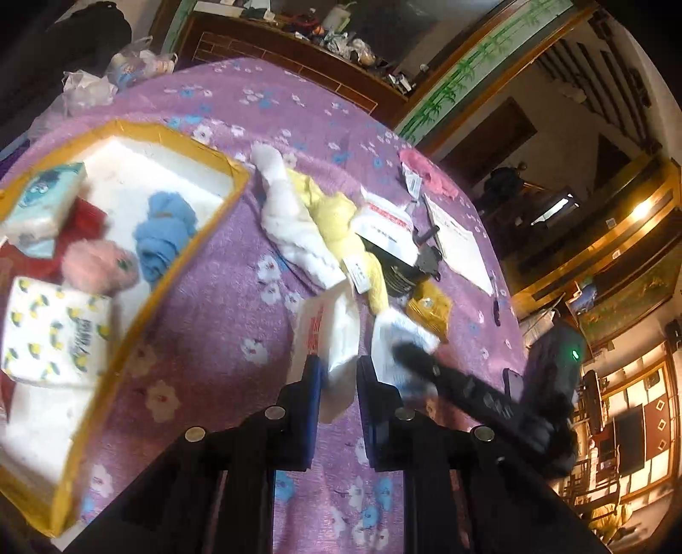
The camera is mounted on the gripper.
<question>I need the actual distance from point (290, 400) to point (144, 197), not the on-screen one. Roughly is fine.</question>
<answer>~22 cm</answer>
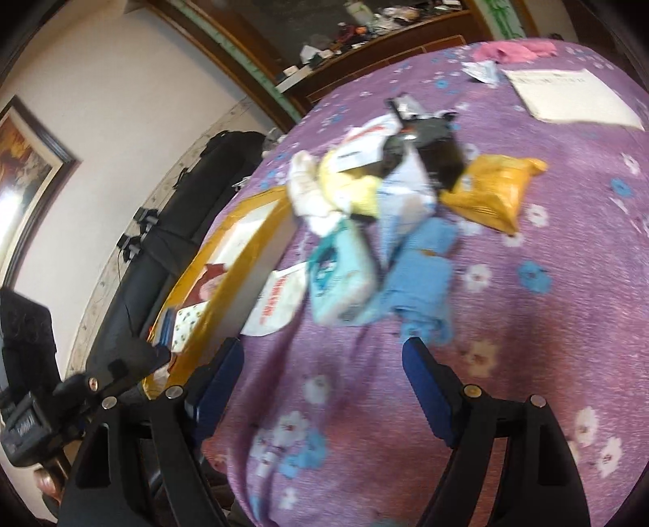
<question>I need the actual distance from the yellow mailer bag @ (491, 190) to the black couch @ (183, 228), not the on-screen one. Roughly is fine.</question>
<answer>~137 cm</answer>
